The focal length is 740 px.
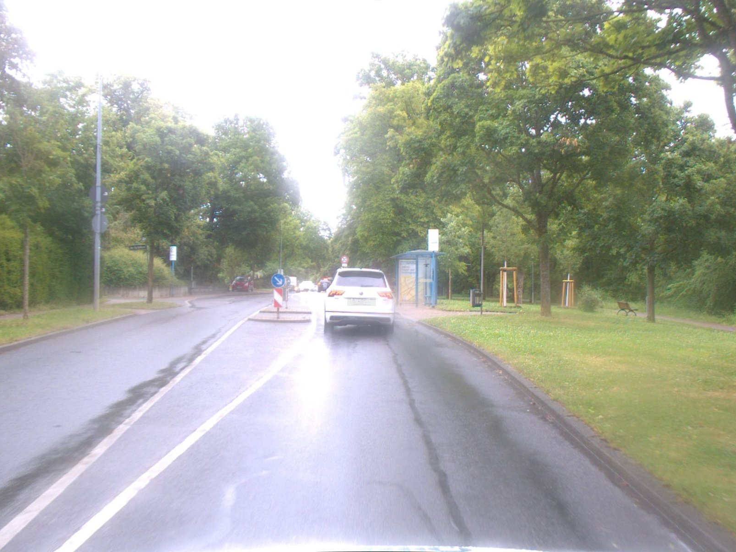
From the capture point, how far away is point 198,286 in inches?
2412

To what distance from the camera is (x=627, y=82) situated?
11.3 m

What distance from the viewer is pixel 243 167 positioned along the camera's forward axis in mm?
65063

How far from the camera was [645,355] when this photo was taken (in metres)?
13.8

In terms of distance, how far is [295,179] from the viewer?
233 ft

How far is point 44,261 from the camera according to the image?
985 inches

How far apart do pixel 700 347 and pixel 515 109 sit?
813 centimetres

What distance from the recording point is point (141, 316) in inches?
944

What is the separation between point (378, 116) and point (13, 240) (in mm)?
29119

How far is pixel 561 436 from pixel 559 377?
10.8 ft

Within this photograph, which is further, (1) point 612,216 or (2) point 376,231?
(2) point 376,231

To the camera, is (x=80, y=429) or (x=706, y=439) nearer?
(x=706, y=439)

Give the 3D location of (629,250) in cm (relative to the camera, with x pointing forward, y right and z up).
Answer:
(3159, 1117, 105)

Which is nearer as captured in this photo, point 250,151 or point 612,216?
point 612,216

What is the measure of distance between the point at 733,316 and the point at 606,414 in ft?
111

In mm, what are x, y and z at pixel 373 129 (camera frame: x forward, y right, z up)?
(48118, 372, 9088)

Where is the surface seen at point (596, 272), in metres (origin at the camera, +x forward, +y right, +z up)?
(77.66, 23.99, 0.39)

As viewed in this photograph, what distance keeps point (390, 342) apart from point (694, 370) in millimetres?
7964

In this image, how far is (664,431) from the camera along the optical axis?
6.88m

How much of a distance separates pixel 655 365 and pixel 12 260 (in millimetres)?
18862

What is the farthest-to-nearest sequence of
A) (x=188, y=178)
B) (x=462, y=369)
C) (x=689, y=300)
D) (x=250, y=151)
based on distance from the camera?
(x=250, y=151), (x=689, y=300), (x=188, y=178), (x=462, y=369)

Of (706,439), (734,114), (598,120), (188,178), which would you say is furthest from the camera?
(188,178)

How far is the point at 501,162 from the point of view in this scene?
2644 centimetres
